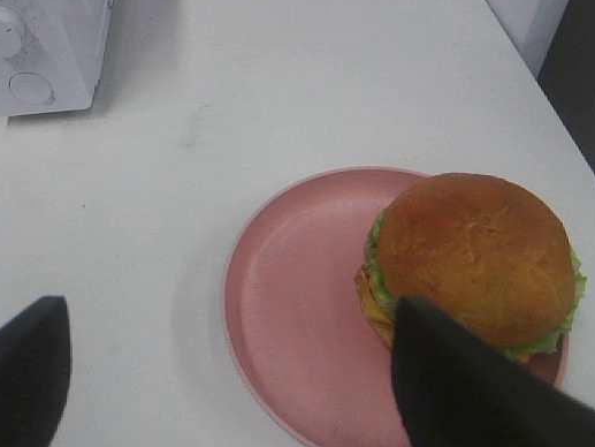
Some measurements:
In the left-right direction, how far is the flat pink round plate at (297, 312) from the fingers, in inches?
1.9 inches right

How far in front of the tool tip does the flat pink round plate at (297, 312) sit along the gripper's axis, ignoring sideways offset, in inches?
About 8.9 inches

